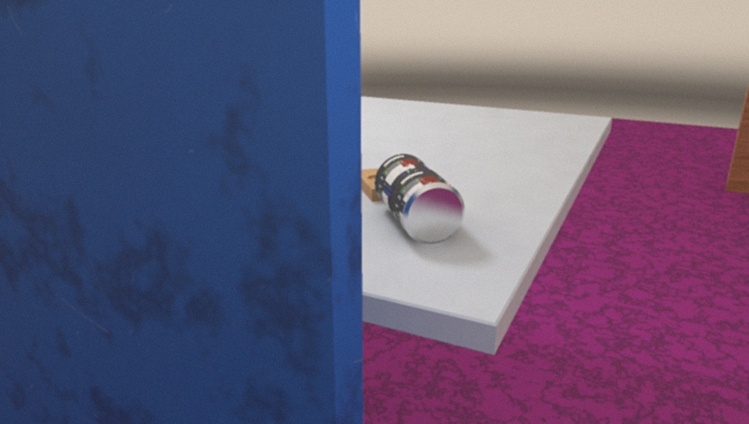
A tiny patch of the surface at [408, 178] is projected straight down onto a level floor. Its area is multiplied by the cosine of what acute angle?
roughly 31°

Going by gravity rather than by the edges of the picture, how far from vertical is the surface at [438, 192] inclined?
roughly 2°

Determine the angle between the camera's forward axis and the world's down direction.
roughly 69°

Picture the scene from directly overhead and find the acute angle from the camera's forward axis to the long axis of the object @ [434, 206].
roughly 14°

